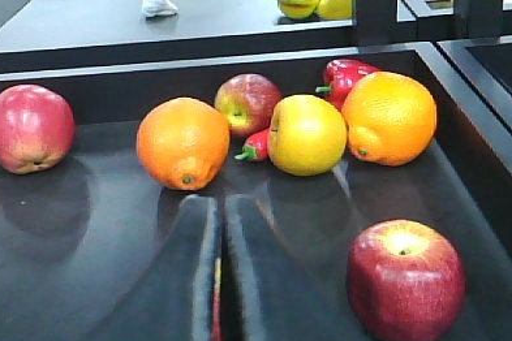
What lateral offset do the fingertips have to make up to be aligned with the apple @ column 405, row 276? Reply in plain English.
The left/right displacement of the apple @ column 405, row 276 relative to the tool tip is 12.4 cm right.
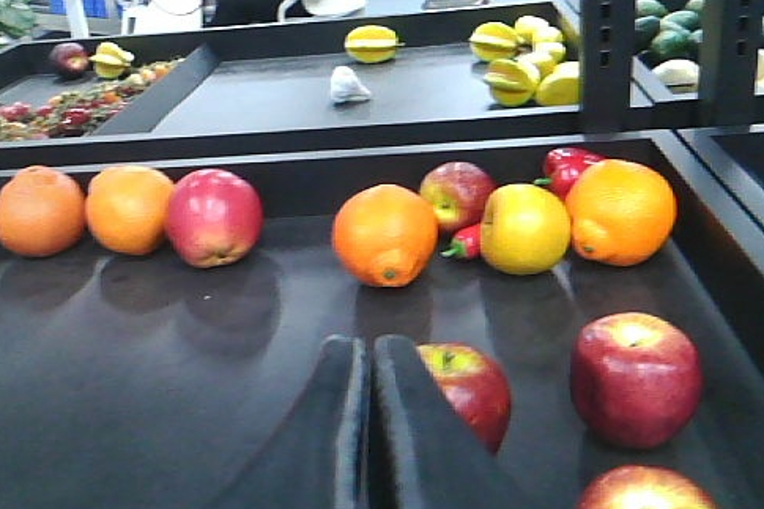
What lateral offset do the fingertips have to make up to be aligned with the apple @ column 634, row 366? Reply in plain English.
The left/right displacement of the apple @ column 634, row 366 relative to the tool tip is 16.3 cm right.
